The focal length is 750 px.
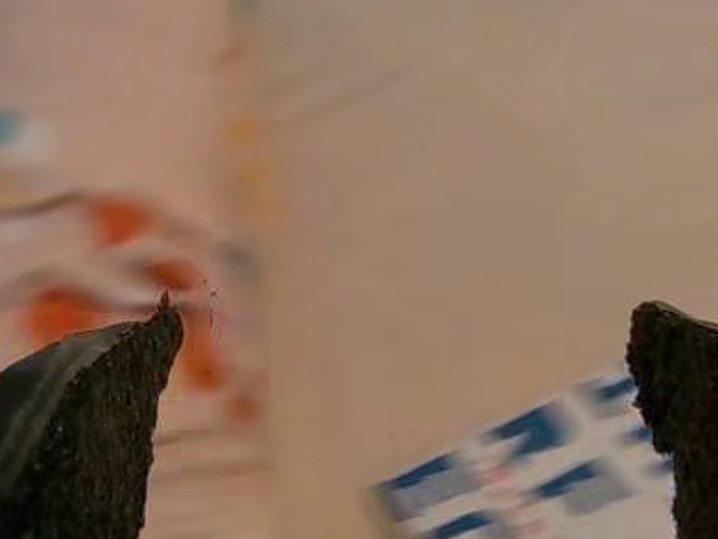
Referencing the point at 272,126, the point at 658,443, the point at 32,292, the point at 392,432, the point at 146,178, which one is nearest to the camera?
the point at 658,443

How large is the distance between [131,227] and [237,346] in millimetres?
67

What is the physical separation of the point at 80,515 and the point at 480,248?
1.361 feet

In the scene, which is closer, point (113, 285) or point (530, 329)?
point (113, 285)

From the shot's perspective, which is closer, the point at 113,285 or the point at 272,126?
the point at 113,285

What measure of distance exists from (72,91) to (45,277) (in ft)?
0.386

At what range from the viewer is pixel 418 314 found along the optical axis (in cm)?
44.1

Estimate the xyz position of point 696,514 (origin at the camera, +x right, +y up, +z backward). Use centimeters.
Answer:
(4.1, -3.0, -9.2)

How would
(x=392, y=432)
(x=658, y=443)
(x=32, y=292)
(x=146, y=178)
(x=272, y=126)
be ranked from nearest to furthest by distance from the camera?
(x=658, y=443) → (x=32, y=292) → (x=146, y=178) → (x=392, y=432) → (x=272, y=126)

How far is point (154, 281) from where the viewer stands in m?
0.288

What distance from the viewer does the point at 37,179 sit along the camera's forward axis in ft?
0.976

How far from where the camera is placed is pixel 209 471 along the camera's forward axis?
0.881 ft

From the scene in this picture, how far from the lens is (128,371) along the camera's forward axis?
9.0 cm

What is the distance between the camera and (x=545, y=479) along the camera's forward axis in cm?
36.5

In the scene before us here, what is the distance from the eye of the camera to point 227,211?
364mm

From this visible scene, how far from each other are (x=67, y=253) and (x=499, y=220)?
29.3cm

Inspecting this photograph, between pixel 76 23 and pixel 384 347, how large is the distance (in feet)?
0.815

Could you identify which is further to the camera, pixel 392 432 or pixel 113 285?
pixel 392 432

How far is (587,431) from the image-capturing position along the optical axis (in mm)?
382

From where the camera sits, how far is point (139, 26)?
1.366ft

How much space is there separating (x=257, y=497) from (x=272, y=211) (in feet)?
0.811

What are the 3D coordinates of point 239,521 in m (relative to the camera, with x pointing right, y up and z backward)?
(-0.044, -0.092, -0.270)

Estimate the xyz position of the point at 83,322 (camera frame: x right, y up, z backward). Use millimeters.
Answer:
(-100, -19, -265)
